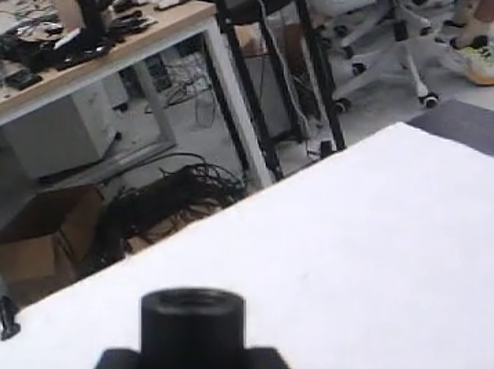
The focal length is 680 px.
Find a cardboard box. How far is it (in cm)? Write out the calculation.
Pixel: (39, 252)
Endpoints: (7, 285), (98, 195)
Apparent size = √((98 - 7)² + (285 - 195)²) = 128 px
Real size ≈ 40.5 cm
Depth = focal length · real size / apparent size = 680 · 40.5 / 128 = 215.2 cm
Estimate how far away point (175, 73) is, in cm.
351.0
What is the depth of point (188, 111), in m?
3.206
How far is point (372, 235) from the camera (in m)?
0.642
